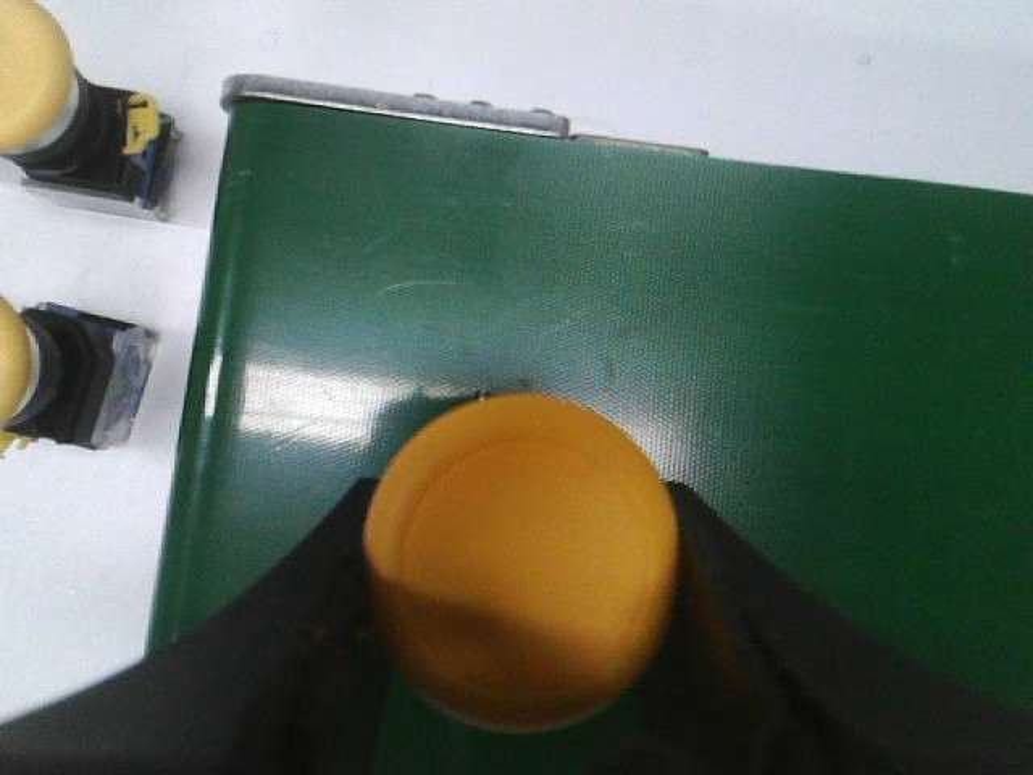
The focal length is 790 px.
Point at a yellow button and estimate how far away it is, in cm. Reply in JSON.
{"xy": [522, 528], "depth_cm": 10.0}
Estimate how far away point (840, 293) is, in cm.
18.2
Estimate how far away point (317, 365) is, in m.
0.18
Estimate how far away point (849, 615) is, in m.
0.17
